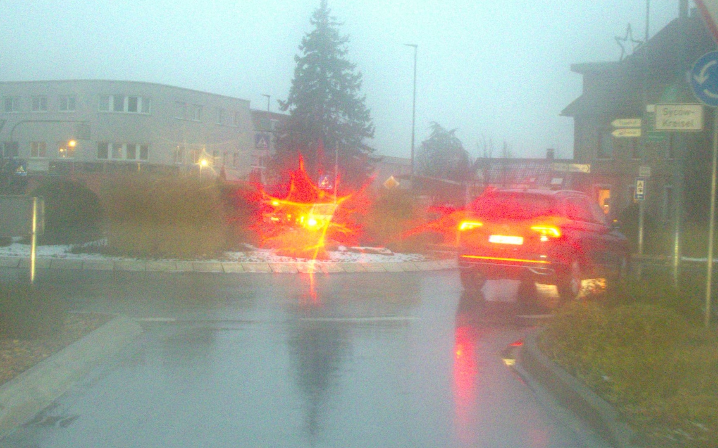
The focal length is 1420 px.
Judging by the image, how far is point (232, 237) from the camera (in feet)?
82.1

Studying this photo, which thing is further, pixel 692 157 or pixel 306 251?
pixel 306 251

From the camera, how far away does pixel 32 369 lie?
35.4 feet

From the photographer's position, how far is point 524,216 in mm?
21026

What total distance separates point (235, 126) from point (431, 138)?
15.5 meters

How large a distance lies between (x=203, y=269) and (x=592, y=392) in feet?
43.8

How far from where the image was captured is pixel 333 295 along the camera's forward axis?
25.5 metres

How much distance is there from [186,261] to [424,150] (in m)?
41.1

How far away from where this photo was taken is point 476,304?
837 inches

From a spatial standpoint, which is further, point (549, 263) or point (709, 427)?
point (549, 263)

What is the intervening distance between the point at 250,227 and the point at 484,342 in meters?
6.20

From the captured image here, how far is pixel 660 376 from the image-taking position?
398 inches

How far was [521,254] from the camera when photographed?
2100cm

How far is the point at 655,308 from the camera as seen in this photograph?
13033 millimetres

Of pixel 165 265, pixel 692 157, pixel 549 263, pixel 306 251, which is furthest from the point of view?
pixel 306 251

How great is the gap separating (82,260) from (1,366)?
1255 cm

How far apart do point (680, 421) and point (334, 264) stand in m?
16.0

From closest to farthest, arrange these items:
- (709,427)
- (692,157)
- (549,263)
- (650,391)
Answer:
(709,427)
(650,391)
(692,157)
(549,263)

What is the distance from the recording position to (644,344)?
469 inches

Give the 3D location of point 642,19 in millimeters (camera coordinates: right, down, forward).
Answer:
(2958, -2121, 14773)

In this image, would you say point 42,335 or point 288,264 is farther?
point 288,264

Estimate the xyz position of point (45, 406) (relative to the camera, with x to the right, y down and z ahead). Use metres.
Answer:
(-2.10, 1.22, 9.50)

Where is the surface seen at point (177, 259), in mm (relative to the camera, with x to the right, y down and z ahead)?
(-3057, 600, 23780)
